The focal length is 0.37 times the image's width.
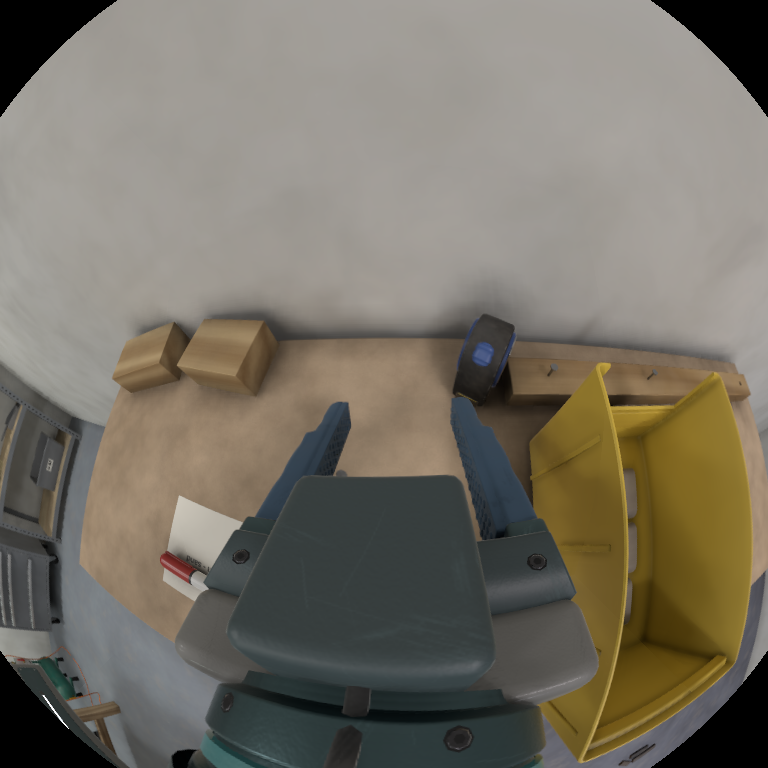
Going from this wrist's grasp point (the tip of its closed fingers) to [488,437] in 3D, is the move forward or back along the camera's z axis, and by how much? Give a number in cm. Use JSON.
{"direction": "back", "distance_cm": 5.2}

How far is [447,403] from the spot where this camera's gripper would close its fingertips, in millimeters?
103

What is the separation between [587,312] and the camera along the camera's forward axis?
0.243m

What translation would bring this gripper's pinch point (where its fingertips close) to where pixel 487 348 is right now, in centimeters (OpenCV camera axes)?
(6.9, -4.4, 3.7)

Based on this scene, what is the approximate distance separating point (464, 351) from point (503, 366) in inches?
1.36

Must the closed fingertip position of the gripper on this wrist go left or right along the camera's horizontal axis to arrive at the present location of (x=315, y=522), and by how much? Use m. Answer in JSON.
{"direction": "left", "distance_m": 0.020}

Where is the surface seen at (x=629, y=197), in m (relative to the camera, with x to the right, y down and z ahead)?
(0.192, -0.146, 0.124)

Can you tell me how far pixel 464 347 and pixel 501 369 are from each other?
0.116 ft

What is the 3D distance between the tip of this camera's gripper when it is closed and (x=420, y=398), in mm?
99

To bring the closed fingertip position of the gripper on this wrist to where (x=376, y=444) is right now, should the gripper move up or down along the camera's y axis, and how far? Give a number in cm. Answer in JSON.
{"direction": "down", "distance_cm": 3.7}

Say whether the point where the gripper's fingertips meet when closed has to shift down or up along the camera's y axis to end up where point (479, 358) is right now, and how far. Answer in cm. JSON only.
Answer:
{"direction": "up", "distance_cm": 3.7}

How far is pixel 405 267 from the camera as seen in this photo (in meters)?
0.231

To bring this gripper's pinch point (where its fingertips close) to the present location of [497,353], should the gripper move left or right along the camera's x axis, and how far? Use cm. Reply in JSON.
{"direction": "right", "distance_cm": 7.8}

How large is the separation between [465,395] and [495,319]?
7.2 centimetres

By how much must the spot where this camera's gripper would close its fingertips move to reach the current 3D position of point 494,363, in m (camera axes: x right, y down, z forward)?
(0.076, -0.033, 0.039)

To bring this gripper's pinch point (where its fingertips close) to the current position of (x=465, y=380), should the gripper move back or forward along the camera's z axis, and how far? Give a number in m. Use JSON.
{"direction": "forward", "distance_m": 0.062}

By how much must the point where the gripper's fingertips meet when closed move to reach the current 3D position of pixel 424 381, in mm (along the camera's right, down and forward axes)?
(30, -20, 105)

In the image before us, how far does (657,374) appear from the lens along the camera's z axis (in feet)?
0.709

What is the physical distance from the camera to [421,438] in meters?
0.244

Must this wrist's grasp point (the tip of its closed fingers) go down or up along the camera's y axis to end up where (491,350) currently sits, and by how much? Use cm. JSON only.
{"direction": "up", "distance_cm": 4.3}
